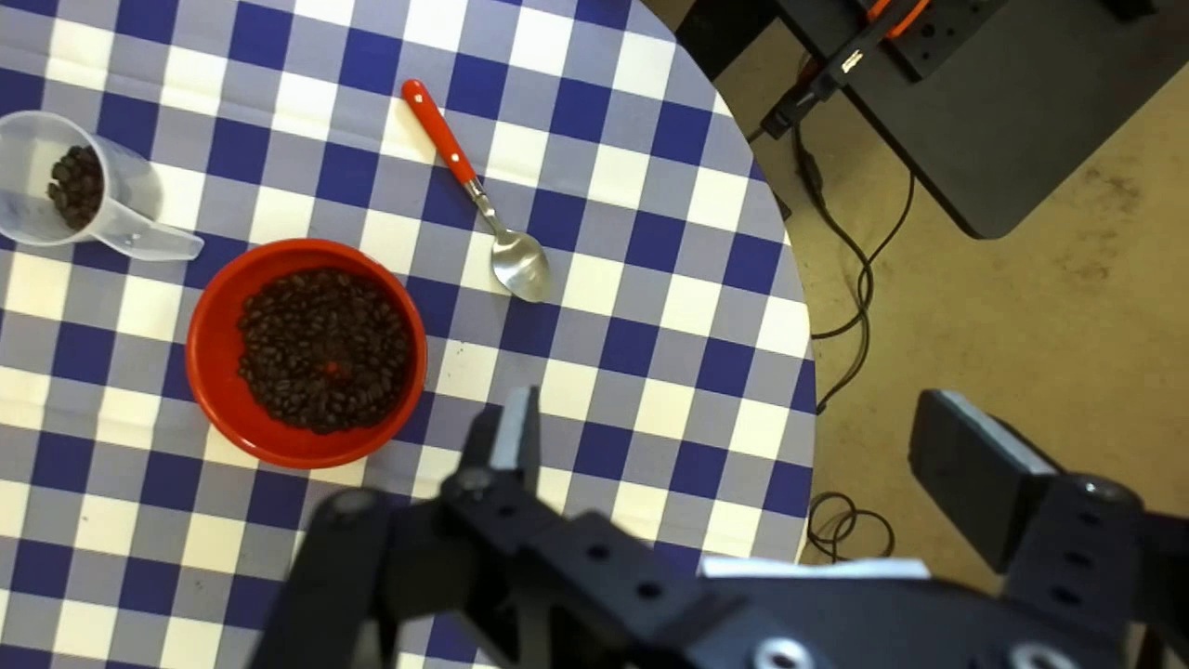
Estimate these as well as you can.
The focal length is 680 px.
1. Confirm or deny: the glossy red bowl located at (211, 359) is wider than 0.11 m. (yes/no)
Yes.
